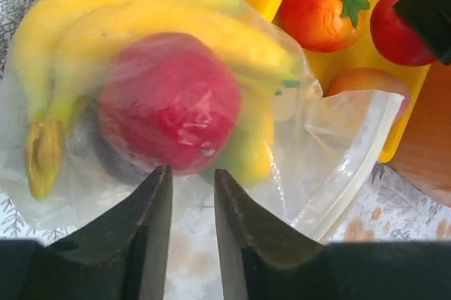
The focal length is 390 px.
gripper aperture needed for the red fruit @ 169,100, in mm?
69 millimeters

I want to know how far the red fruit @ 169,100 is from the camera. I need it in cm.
18.2 centimeters

